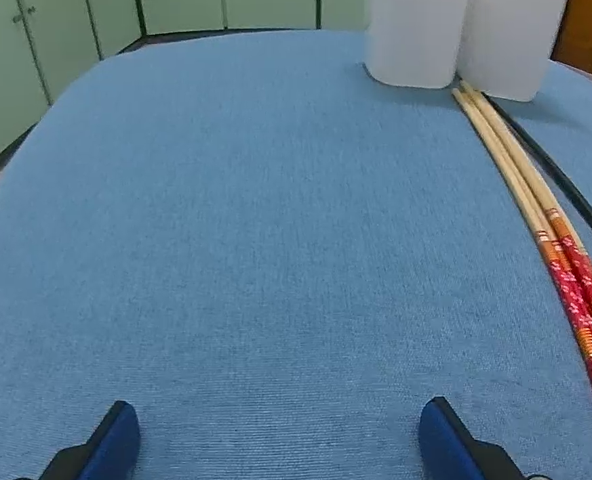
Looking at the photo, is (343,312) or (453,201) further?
(453,201)

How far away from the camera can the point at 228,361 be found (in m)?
0.128

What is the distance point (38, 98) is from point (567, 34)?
2737 millimetres

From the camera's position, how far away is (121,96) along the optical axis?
27.7 cm

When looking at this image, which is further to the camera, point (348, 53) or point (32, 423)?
point (348, 53)

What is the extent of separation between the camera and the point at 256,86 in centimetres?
27.6

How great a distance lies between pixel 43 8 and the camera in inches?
44.93

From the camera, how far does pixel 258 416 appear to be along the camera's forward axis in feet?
0.377

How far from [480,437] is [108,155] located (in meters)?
0.226

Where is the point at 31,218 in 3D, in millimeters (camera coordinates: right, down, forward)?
(-134, -15, 181)

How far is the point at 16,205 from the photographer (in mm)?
189

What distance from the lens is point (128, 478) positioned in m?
0.098

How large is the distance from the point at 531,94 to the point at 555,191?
12.4 cm

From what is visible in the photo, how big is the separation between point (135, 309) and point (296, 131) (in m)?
0.136

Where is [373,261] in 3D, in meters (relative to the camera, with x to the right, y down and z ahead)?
(0.030, 0.008, 0.160)

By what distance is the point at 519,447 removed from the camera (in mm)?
105

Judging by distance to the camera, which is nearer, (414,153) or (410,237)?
(410,237)

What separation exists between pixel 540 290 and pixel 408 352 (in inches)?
2.73

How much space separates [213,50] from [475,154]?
24.1cm

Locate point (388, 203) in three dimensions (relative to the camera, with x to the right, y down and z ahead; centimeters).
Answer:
(4.2, -1.7, 18.5)

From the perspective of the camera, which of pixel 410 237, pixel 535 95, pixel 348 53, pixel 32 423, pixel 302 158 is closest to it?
pixel 32 423

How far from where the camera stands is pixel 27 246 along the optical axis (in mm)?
166

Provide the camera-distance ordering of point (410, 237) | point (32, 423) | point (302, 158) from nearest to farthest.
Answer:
point (32, 423), point (410, 237), point (302, 158)
